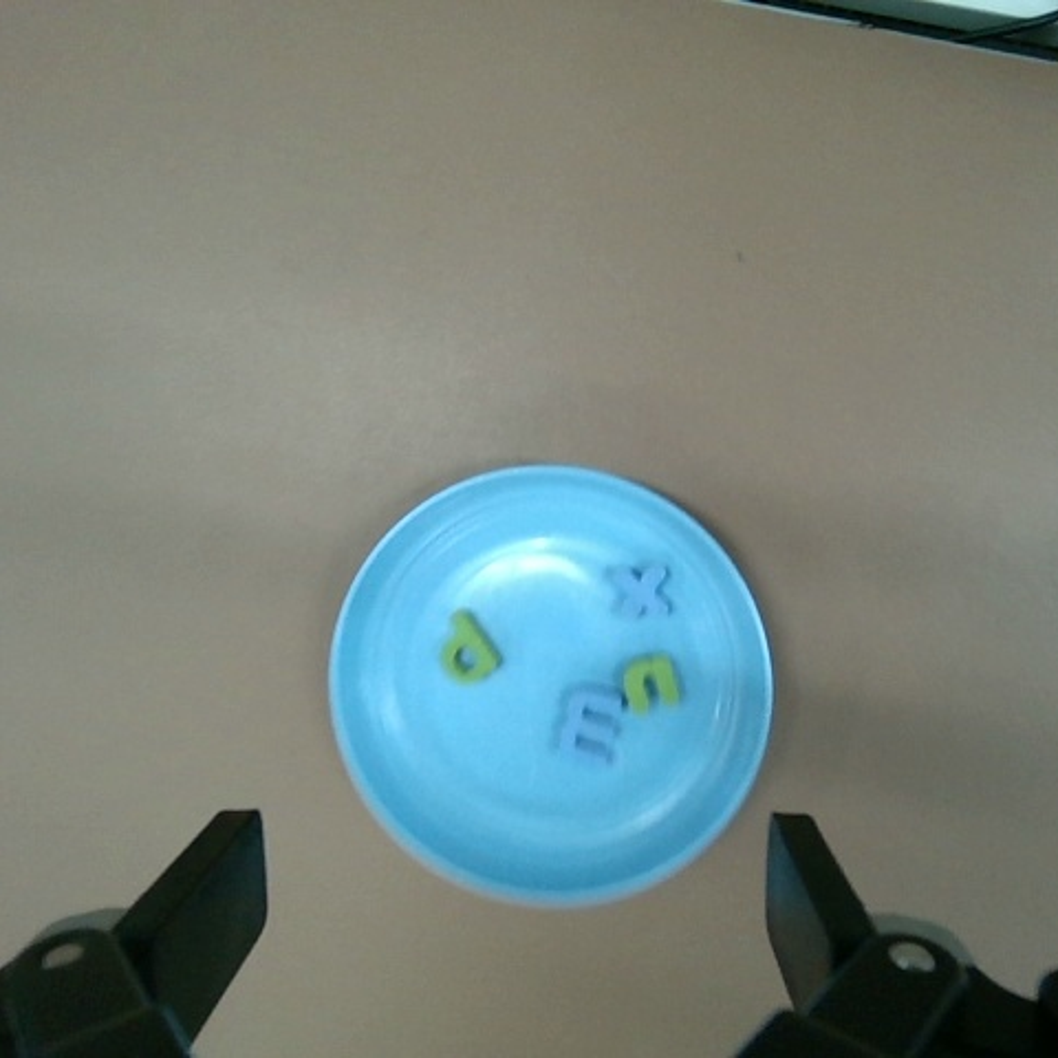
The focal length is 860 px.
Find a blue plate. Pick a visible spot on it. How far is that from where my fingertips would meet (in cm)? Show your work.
Where the fingertips would meet: at (515, 861), depth ≈ 16.4 cm
Blue plate: at (549, 684), depth ≈ 40.4 cm
Forward = object depth - fingertip depth = 40.4 - 16.4 = 24.0 cm
Right of the fingertips ≈ 0.1 cm
Down from the fingertips ≈ 0.7 cm
Distance = sqrt(forward^2 + right^2 + down^2) = sqrt(24.0^2 + 0.1^2 + 0.7^2) = 24.0 cm
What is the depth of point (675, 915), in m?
0.412
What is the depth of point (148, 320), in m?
0.413
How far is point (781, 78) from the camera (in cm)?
37.9
